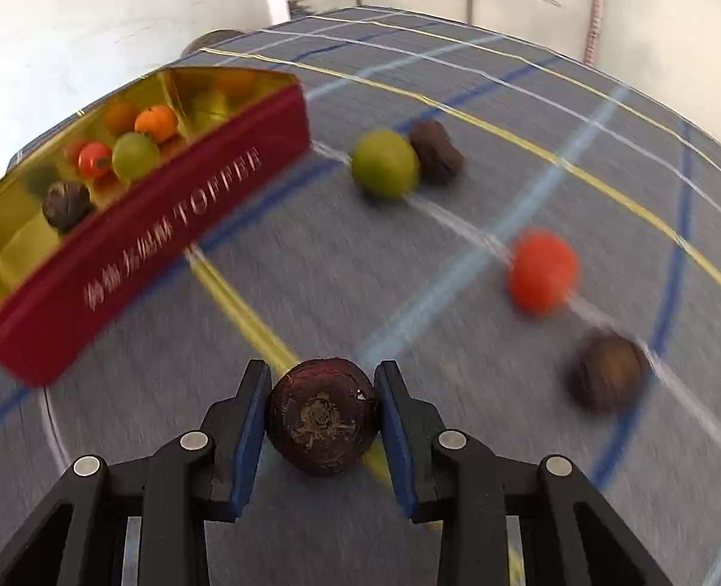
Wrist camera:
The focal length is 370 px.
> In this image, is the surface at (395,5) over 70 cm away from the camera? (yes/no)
Yes
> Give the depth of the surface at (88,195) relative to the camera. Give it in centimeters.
20.4 cm
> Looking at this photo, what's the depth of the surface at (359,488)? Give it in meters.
0.110 m
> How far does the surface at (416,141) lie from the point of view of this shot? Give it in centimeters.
18.3 cm
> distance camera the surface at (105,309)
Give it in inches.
5.7 in
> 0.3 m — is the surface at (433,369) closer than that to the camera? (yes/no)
Yes
